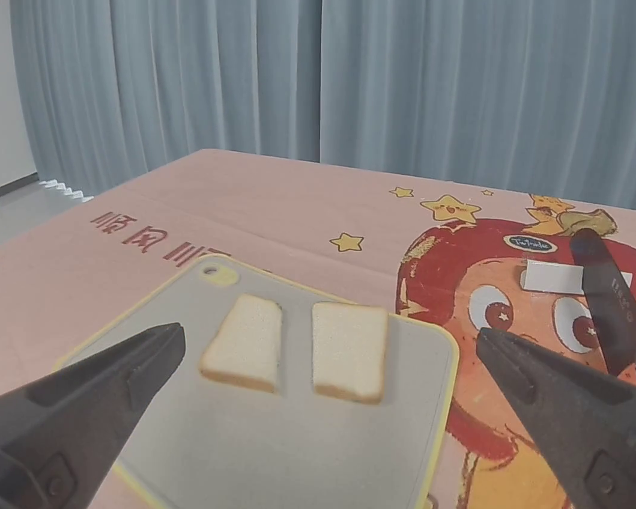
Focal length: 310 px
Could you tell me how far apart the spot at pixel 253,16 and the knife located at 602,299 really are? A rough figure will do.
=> around 117 centimeters
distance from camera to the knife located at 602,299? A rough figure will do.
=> around 21 centimeters
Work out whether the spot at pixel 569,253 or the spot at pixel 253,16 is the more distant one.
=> the spot at pixel 253,16
